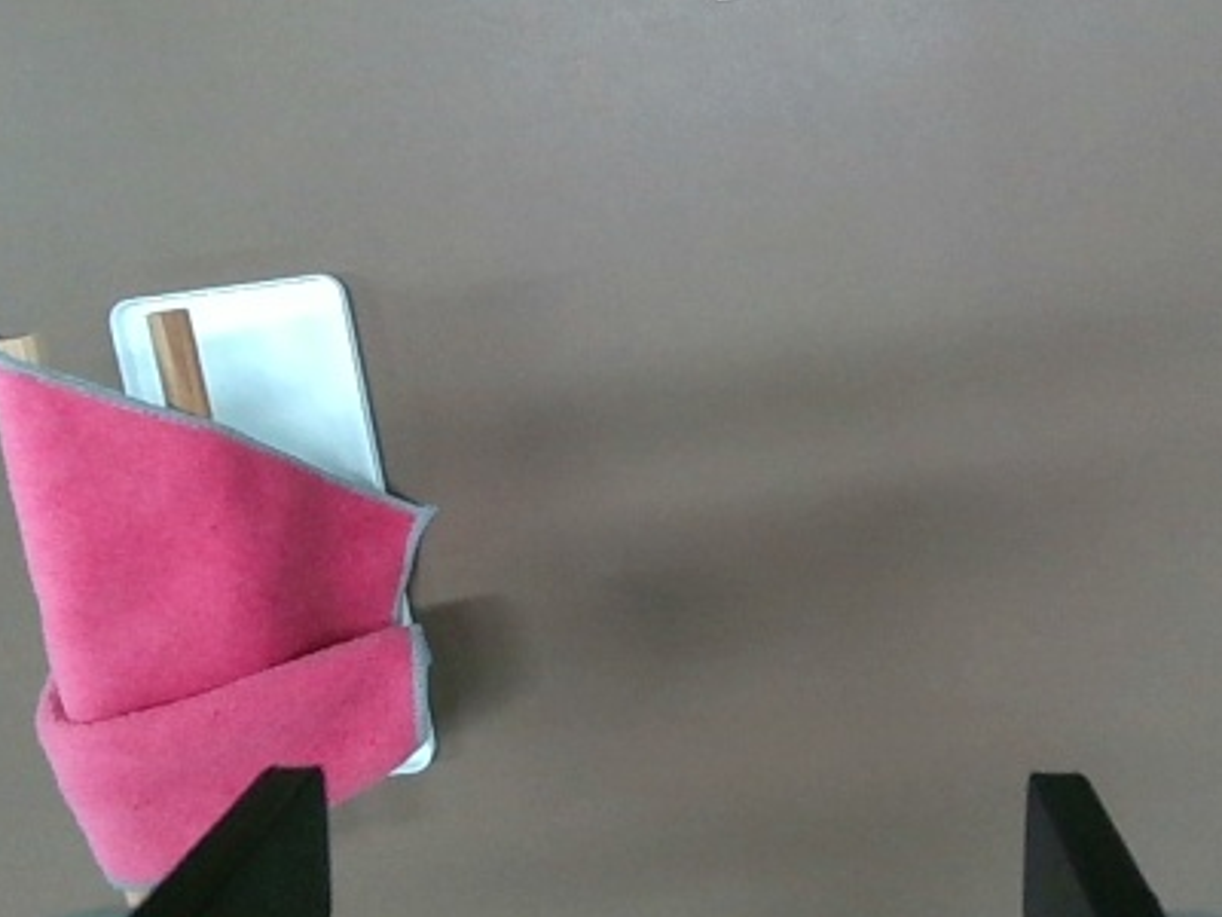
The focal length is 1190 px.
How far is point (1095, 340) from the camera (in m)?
0.52
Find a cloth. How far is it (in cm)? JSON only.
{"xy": [221, 579], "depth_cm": 43.3}
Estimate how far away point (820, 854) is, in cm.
56.5
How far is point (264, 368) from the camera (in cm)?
51.8
